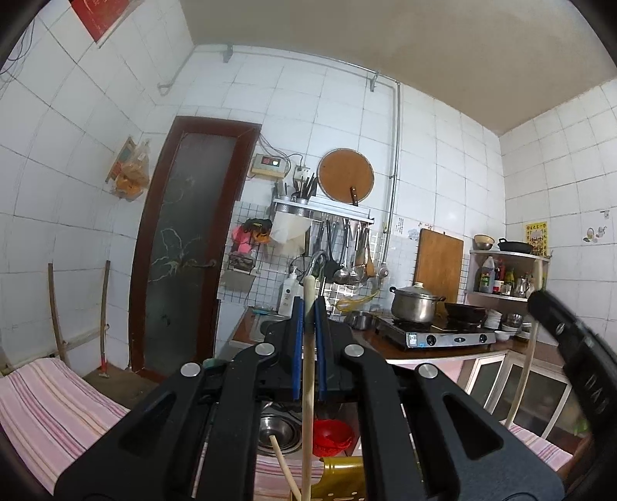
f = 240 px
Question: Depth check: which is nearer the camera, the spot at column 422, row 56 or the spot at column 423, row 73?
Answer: The spot at column 422, row 56.

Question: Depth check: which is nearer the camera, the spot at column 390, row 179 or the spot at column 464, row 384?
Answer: The spot at column 464, row 384.

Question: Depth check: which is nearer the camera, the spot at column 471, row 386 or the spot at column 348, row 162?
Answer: The spot at column 471, row 386.

